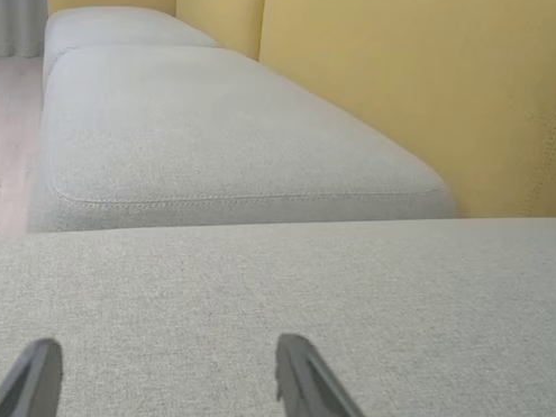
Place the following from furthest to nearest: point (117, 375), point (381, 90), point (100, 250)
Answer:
point (381, 90), point (100, 250), point (117, 375)

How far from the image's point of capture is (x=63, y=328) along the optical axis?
12.51 inches

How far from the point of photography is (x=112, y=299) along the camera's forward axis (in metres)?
0.354

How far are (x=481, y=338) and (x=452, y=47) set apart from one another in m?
0.630

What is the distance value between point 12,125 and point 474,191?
1.782 meters

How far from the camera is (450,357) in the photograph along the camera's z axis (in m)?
0.337

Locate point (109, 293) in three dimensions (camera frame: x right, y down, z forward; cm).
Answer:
(-11.5, 5.7, 36.2)

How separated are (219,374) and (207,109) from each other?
0.662 metres

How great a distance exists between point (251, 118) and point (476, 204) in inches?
13.45

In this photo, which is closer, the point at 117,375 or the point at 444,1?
the point at 117,375

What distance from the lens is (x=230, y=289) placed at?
0.384 meters

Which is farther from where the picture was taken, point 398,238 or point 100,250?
point 398,238

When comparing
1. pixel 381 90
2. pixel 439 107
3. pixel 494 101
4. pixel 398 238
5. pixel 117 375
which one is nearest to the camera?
pixel 117 375

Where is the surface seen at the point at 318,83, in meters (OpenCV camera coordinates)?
(0.081, -0.270, 1.318)

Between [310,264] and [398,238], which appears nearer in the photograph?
[310,264]

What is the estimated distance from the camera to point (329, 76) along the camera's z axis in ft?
4.150

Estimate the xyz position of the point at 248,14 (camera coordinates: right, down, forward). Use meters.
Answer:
(-0.097, -0.574, 1.772)

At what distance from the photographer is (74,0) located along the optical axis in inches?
107.23

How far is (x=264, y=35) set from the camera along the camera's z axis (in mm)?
1670

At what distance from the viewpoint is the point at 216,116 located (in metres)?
0.871

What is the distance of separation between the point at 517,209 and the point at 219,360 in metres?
0.595

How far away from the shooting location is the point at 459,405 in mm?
301

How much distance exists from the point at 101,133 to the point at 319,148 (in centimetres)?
30.4
